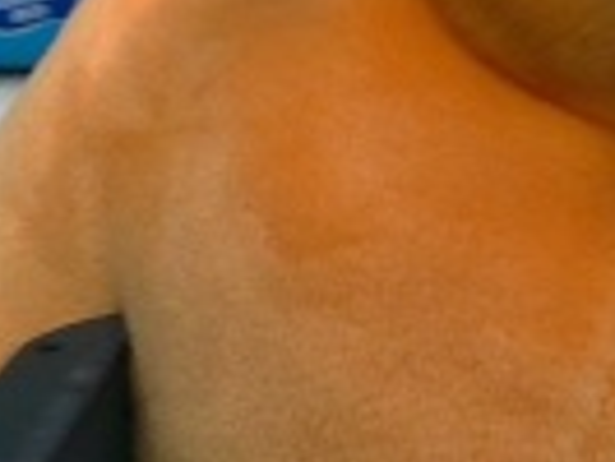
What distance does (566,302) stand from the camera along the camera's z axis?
0.080 meters

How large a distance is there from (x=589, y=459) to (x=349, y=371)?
20 millimetres

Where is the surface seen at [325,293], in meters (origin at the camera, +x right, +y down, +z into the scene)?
(0.002, 0.005, 0.083)

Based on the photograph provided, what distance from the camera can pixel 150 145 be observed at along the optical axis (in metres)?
0.094

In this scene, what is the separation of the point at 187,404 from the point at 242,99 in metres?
0.027

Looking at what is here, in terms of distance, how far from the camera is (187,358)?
0.287 ft

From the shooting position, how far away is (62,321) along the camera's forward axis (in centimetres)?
9.8

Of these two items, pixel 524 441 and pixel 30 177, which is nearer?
pixel 524 441

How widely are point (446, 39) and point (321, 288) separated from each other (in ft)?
0.078

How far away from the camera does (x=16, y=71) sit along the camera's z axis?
332 mm

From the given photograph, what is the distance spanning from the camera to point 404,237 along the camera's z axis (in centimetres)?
8.2

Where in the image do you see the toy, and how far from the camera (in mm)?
[409,339], 81 mm

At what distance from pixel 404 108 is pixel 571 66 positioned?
0.55 inches

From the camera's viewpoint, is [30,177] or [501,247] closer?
[501,247]

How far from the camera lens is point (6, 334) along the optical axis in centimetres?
10.1

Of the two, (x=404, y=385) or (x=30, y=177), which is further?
(x=30, y=177)

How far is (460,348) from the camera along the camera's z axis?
0.080m

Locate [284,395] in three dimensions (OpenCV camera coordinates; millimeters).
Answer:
(-2, 14, 83)
